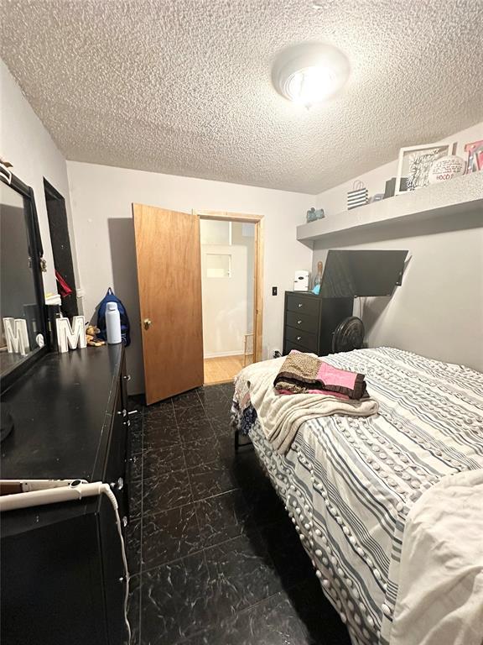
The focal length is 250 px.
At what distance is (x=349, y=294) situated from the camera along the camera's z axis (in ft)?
7.25

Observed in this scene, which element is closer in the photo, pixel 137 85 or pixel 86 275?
pixel 137 85

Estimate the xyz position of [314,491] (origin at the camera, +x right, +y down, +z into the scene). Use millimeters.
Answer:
(306, 705, 1041)

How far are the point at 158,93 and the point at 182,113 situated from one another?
211mm

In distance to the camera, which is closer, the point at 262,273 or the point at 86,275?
the point at 86,275

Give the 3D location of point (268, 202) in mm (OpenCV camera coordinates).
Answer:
(351, -1537, 3209)

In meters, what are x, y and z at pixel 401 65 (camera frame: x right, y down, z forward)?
(0.81, -1.30, 1.26)

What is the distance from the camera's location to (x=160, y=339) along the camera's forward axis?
2705 millimetres

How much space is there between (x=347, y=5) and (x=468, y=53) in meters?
0.70

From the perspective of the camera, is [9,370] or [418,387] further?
[418,387]

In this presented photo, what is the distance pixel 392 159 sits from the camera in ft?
7.55

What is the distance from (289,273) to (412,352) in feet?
5.82

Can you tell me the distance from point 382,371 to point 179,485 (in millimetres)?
1626

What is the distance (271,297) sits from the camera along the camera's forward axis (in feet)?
11.4

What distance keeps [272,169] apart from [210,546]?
3.06m

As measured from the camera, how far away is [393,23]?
3.42 feet

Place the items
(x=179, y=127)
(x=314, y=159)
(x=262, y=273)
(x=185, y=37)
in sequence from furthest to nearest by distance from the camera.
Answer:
1. (x=262, y=273)
2. (x=314, y=159)
3. (x=179, y=127)
4. (x=185, y=37)

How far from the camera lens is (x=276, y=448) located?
129 cm

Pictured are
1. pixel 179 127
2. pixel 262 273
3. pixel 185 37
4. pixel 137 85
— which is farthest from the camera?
pixel 262 273

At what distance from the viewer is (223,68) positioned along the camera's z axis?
128 centimetres

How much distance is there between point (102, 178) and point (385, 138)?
2.60m

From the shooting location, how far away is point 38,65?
128 cm

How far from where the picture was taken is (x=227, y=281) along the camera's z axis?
14.1 feet
